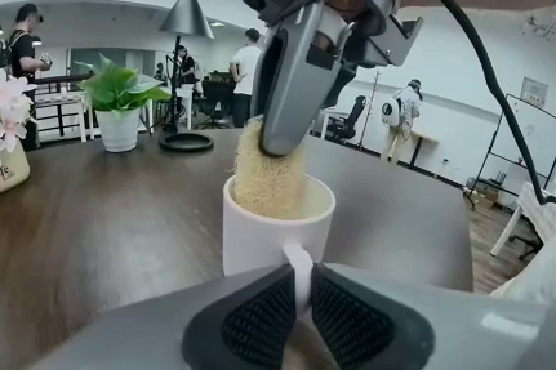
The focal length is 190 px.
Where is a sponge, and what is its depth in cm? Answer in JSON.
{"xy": [266, 183], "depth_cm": 14.1}
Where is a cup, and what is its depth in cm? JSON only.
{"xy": [254, 240], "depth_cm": 12.6}
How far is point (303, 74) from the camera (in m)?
0.109
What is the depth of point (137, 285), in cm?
12.3
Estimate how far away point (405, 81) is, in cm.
315.4
